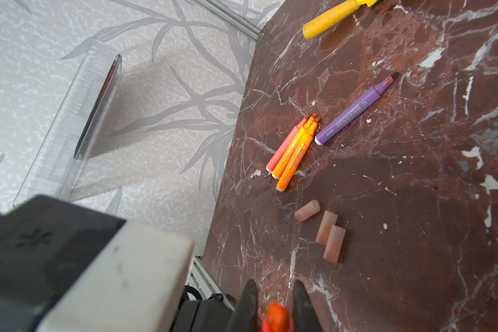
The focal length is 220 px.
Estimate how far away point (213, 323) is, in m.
0.12
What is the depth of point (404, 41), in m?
0.25
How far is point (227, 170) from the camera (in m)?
0.64
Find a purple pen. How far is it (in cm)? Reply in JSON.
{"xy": [371, 96], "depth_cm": 25.6}
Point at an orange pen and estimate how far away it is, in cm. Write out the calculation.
Location: (307, 138)
Opposite edges: (279, 190), (317, 119)
Size in the image = √((317 - 279)² + (190 - 119)²) = 81 px
Real size ≈ 12.1 cm
Depth = focal length · real size / size in the image = 220 · 12.1 / 81 = 32.9 cm
